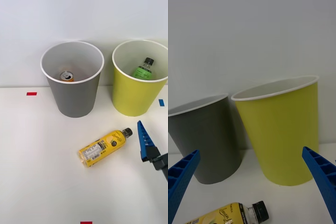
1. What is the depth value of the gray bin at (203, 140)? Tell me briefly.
Close to 14.0 inches.
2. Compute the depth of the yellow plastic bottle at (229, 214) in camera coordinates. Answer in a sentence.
It's about 9.1 inches away.
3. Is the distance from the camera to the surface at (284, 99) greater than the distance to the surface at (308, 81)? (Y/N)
N
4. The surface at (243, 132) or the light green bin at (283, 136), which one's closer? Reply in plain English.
The light green bin at (283, 136), by the look of it.
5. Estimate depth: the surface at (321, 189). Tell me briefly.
Approximately 4.0 inches.
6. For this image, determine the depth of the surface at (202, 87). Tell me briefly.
Approximately 19.3 inches.
